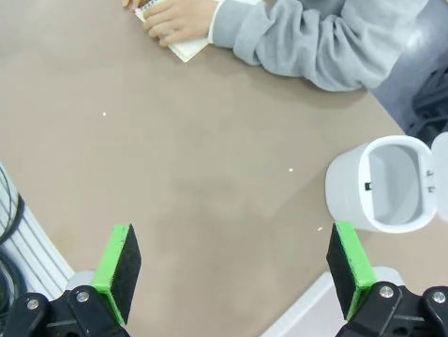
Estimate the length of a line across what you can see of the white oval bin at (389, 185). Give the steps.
True size ~ 13.3 cm
Edge pixels: (392, 136), (401, 232)
Apparent size = sqrt((401 - 392)**2 + (232 - 136)**2) = 96 px
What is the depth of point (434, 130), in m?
1.42
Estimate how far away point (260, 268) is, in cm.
52.6
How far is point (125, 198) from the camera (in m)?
0.51
